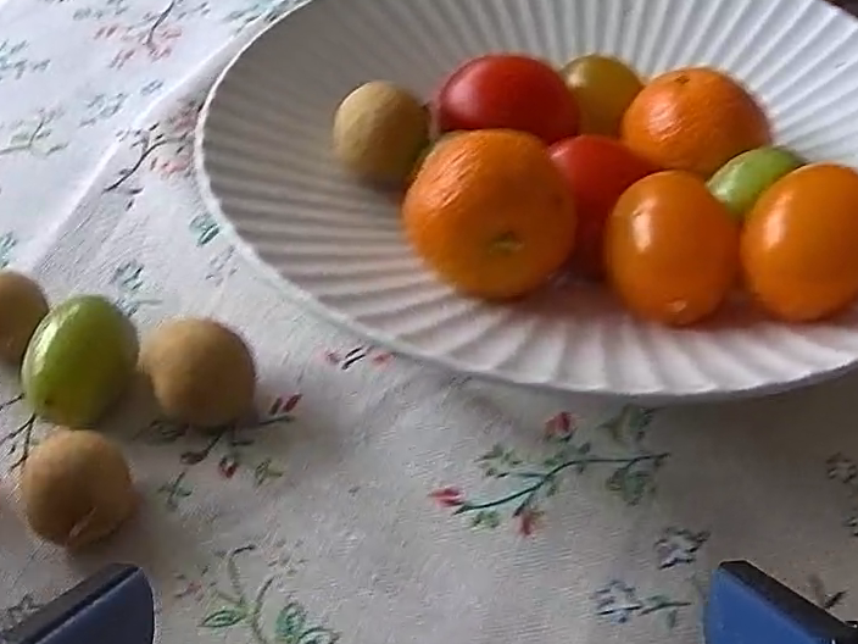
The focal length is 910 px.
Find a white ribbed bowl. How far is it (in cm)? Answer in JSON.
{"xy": [837, 92], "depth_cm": 24.5}
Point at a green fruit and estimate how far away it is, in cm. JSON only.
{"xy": [79, 361], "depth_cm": 20.0}
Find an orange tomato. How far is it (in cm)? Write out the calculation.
Position in the image: (668, 234)
Edges: (605, 248), (739, 248)
Size in pixels = 739 − 605 = 134 px
True size ≈ 2.8 cm
Depth = focal length × true size ÷ size in pixels = 910 × 2.8 ÷ 134 = 19.0 cm
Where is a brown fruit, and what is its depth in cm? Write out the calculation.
Position in the image: (201, 372)
Edges: (145, 373), (255, 373)
Size in pixels = 255 − 145 = 110 px
True size ≈ 2.5 cm
Depth = focal length × true size ÷ size in pixels = 910 × 2.5 ÷ 110 = 20.7 cm
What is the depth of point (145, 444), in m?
0.207
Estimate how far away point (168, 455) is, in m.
0.206
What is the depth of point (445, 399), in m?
0.208
